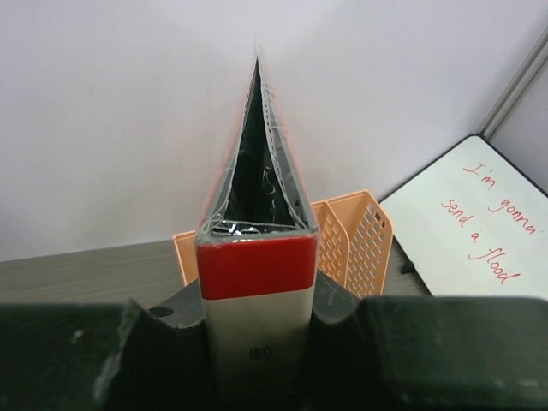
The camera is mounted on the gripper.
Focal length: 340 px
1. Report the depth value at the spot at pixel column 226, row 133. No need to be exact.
24 inches, roughly.
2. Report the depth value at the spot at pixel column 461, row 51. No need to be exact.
24 inches, roughly.
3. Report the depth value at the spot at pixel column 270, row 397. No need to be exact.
3 inches, roughly.
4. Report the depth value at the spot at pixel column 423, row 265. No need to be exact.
30 inches, roughly.
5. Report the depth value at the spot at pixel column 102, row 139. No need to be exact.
22 inches, roughly.
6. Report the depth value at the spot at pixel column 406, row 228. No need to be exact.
32 inches, roughly.
